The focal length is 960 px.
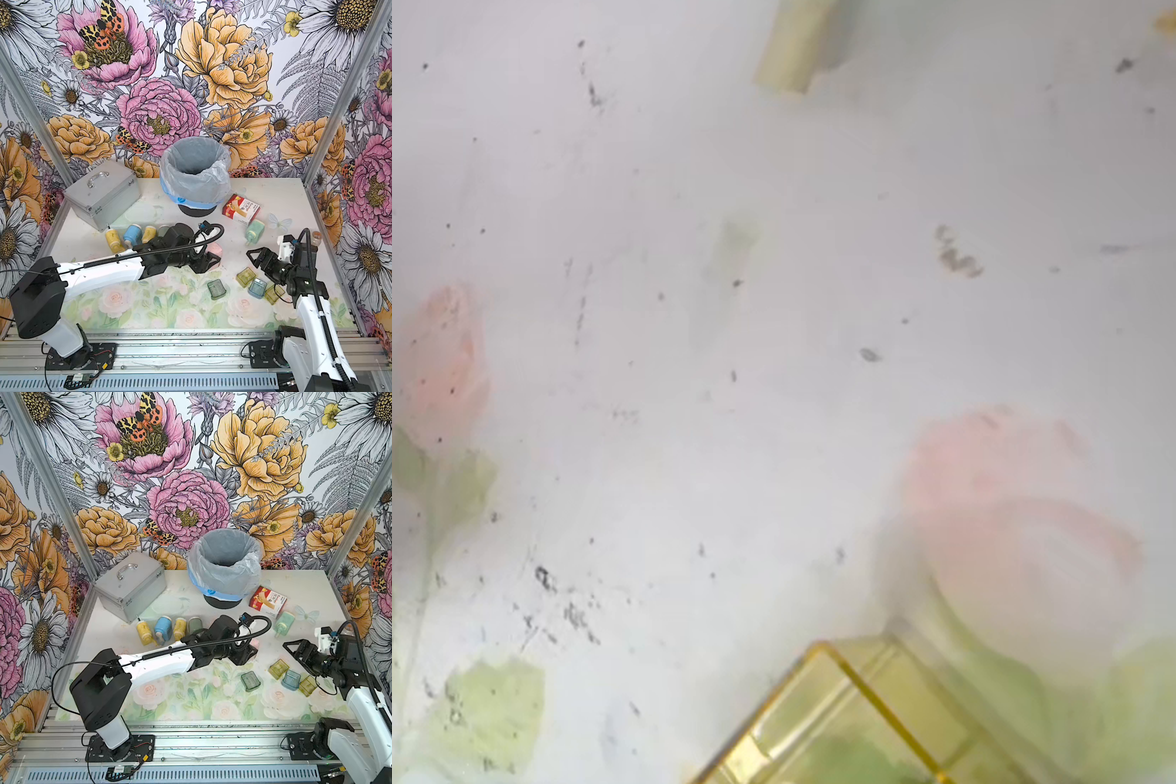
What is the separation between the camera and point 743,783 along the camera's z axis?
209 millimetres

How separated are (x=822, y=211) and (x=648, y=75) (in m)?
0.060

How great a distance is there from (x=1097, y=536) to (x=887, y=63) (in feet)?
0.301

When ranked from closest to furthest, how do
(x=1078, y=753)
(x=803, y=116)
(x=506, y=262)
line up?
(x=1078, y=753)
(x=803, y=116)
(x=506, y=262)

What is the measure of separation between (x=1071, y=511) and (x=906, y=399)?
1.29 inches

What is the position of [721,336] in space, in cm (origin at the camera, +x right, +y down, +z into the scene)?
(-1.6, -1.1, 22.6)

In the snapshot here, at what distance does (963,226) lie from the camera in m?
0.202

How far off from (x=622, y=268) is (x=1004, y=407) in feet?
0.305

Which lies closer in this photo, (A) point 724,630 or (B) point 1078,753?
(B) point 1078,753

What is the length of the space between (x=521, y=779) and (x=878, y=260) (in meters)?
0.154

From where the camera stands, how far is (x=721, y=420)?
0.225 metres

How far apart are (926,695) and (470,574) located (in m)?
0.127

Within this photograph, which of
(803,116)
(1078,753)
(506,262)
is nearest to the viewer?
(1078,753)

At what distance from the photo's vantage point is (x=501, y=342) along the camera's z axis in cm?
26.2

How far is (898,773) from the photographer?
0.204 meters

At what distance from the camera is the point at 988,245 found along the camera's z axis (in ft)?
0.656

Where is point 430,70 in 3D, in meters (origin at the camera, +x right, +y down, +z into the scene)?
(-0.109, -0.095, 0.282)

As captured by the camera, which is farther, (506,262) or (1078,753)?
(506,262)

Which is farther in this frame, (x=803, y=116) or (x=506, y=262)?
(x=506, y=262)

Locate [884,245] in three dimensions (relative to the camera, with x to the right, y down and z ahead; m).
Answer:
(0.017, -0.028, 0.209)

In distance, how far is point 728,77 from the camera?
229 millimetres

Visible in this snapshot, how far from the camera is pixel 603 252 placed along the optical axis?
24.5 centimetres

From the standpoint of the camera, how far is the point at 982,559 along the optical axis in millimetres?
198
